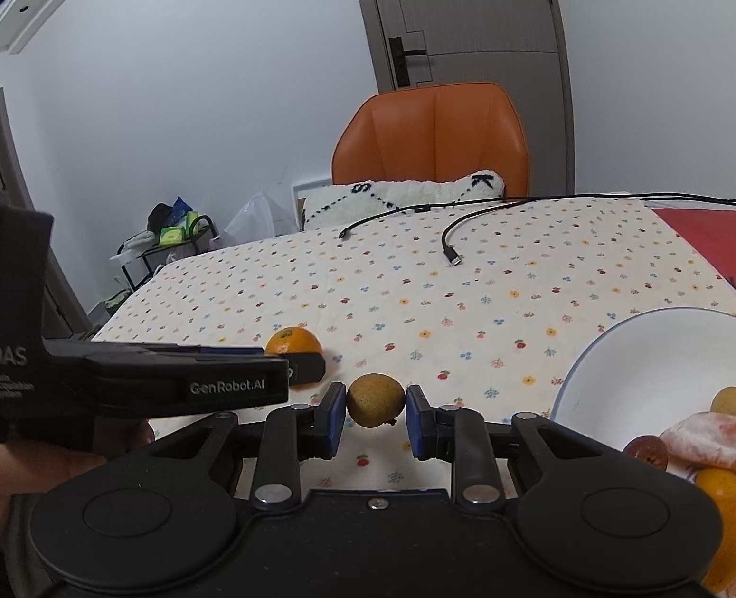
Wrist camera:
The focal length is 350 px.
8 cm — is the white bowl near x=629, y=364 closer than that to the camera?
No
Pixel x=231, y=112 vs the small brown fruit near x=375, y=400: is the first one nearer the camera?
No
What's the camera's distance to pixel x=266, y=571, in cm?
3.8 cm
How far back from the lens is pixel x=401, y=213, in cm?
46.3 cm
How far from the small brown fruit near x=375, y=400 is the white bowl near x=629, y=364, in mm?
138 mm
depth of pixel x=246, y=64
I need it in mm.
1333 mm
